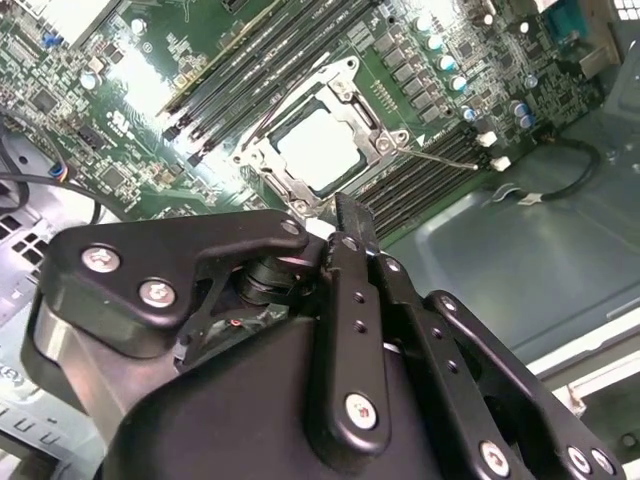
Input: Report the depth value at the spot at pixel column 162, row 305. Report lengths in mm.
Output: 68 millimetres
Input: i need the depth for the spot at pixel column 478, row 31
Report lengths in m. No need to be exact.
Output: 0.23 metres
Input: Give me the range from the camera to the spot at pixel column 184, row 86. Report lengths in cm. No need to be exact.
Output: 24 centimetres
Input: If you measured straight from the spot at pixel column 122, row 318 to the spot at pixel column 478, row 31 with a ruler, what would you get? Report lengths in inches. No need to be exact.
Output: 10 inches
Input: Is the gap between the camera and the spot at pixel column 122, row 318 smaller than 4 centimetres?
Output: no
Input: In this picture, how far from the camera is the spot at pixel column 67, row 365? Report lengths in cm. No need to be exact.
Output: 7 centimetres
